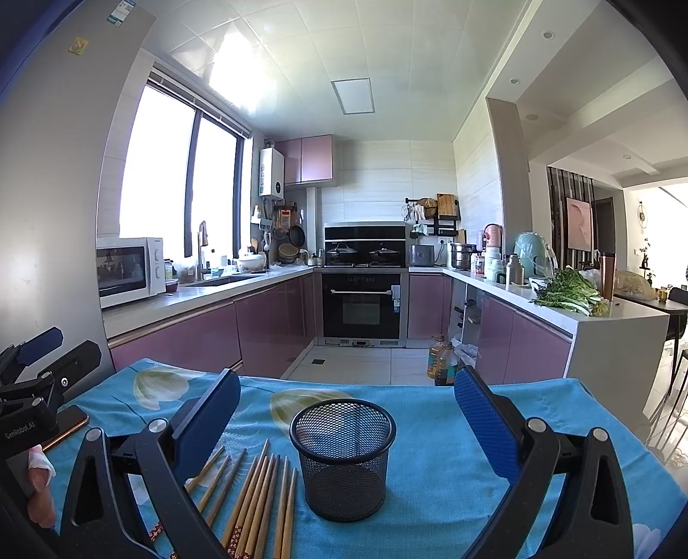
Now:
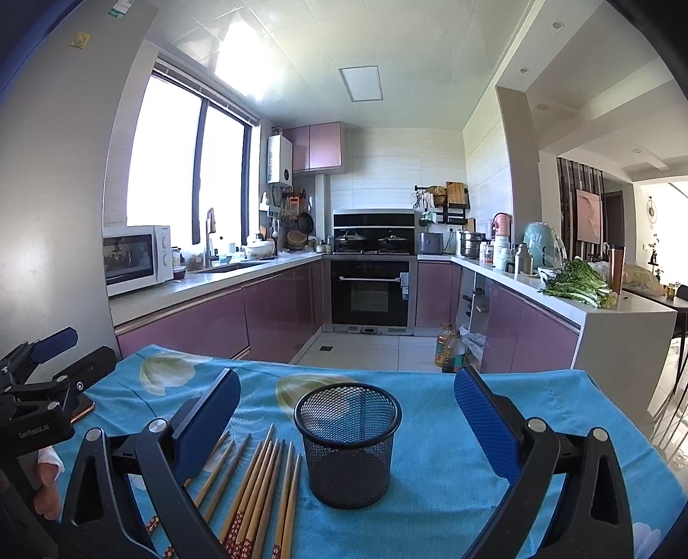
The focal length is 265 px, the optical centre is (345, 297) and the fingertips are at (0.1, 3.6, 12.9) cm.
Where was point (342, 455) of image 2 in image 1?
[338, 470]
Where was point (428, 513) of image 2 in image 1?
[424, 524]
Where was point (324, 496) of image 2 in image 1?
[321, 510]
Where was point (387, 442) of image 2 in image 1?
[383, 457]
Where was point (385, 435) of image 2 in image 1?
[381, 450]
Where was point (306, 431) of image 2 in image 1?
[302, 447]
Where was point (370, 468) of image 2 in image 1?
[366, 482]
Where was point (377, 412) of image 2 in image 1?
[372, 427]
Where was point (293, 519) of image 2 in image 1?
[291, 533]
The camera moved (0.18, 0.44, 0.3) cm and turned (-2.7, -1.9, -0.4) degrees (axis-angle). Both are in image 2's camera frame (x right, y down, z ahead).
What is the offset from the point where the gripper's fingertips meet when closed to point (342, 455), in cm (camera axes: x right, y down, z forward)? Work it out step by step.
Same point in image 1: (338, 470)
Lens distortion: too large to triangulate
Depth by eye ≈ 16.7 cm
Right of the camera ≈ -0.2 cm
Down from the camera ≈ 11.4 cm
Offset = (right, down, depth) - fingertips = (-0.2, 11.4, 16.7) - (0.1, 3.6, 12.9) = (-0.3, 7.8, 3.8) cm
Between the fingers? no
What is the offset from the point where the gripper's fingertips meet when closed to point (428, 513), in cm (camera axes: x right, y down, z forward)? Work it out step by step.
Same point in image 1: (424, 524)
Lens distortion: too large to triangulate
Depth by eye ≈ 16.9 cm
Right of the camera ≈ 7.4 cm
Down from the camera ≈ 19.4 cm
Offset = (right, down, depth) - fingertips = (7.4, 19.4, 16.9) - (0.1, 3.6, 12.9) = (7.3, 15.8, 4.0) cm
Between the fingers? no
